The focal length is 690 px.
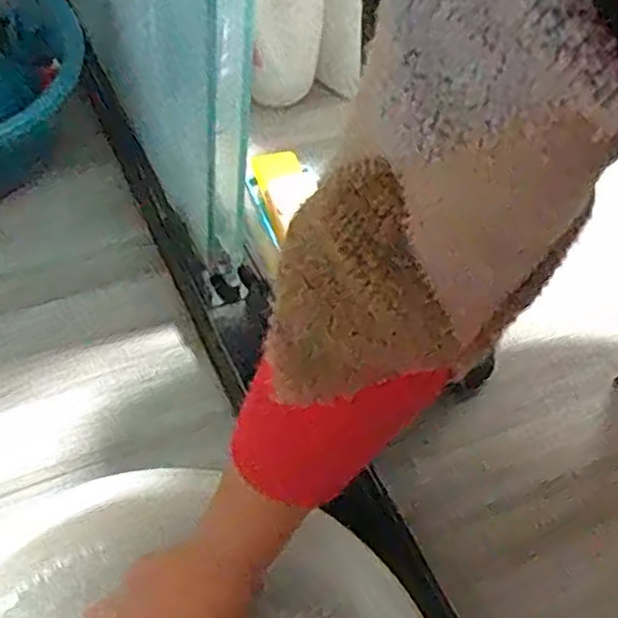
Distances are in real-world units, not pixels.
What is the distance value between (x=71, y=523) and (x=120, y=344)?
243 mm

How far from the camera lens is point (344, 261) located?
0.297m

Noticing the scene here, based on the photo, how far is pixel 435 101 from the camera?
0.252m

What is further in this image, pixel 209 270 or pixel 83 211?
pixel 83 211

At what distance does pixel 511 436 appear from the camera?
643mm

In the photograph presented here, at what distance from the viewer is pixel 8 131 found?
706mm

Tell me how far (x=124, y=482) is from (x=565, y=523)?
37.7 cm

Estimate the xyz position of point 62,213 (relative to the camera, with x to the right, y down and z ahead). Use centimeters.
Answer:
(-27.9, -10.5, 78.1)

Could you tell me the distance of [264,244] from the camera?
641mm

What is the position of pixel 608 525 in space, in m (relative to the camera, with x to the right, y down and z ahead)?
(0.257, 0.188, 0.604)

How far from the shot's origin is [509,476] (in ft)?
2.015

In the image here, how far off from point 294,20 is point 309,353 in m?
0.635

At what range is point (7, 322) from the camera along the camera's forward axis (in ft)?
2.201

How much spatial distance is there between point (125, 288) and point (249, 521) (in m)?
0.364

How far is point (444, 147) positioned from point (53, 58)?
65.9cm

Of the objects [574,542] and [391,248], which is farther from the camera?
[574,542]

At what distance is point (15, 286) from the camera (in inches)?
27.57

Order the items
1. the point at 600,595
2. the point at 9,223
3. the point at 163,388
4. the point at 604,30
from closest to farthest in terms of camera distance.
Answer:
1. the point at 604,30
2. the point at 600,595
3. the point at 163,388
4. the point at 9,223

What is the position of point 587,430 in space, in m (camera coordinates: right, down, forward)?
(0.257, 0.116, 0.662)

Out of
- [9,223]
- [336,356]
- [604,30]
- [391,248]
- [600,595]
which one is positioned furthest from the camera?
[9,223]

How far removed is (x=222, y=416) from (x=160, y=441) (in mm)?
62

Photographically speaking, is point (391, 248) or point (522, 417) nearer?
point (391, 248)

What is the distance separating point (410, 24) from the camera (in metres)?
0.248
